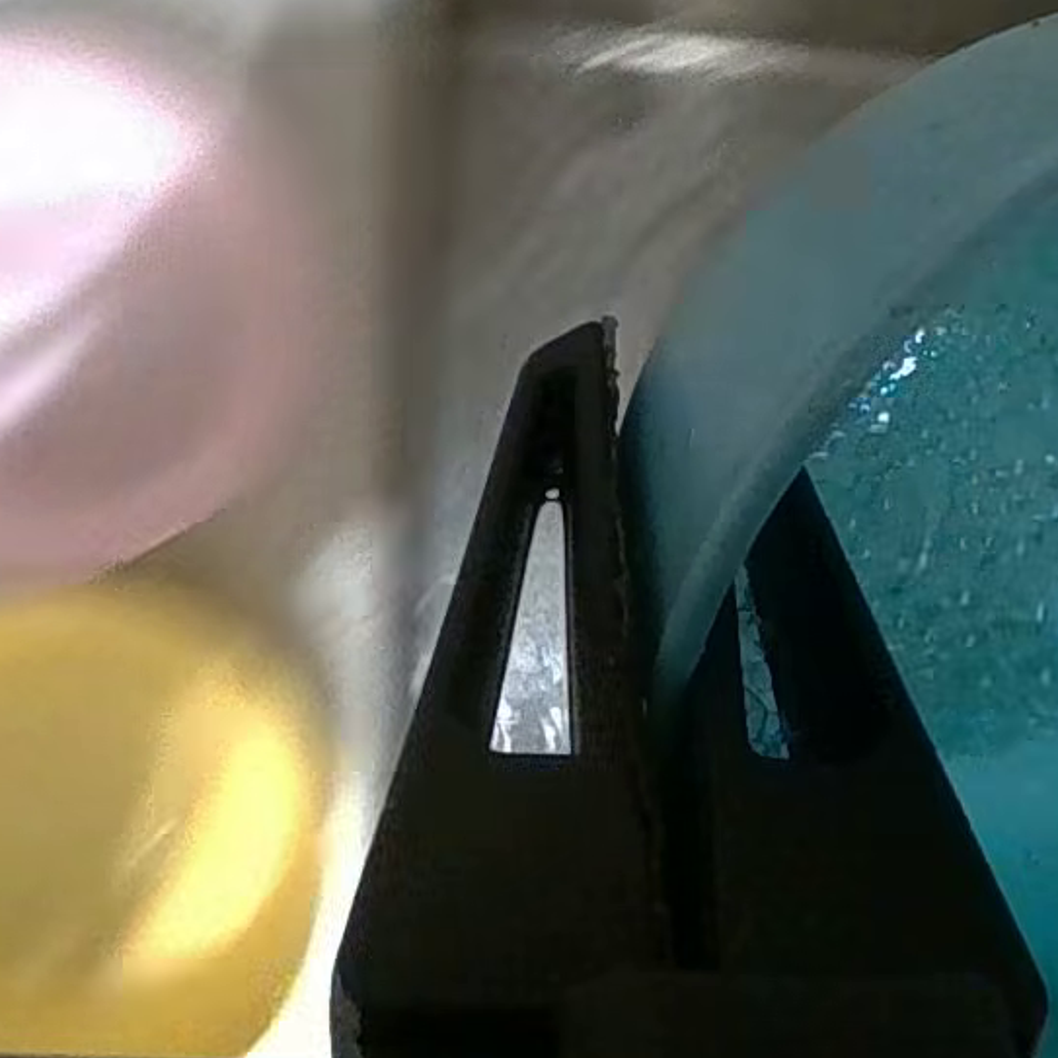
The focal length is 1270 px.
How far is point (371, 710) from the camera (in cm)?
35.2
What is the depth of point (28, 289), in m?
0.343
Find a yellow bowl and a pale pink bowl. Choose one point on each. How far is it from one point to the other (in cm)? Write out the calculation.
Yellow bowl: pixel (51, 790), depth ≈ 34.2 cm
Pale pink bowl: pixel (34, 254), depth ≈ 34.3 cm
Difference in the image plane ≈ 14.5 cm
Depth difference = 34.3 - 34.2 = 0.1 cm
Straight-line distance = sqrt(difference in the image plane^2 + depth difference^2) = sqrt(14.5^2 + 0.1^2) = 14.5 cm
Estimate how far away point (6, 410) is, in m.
0.343
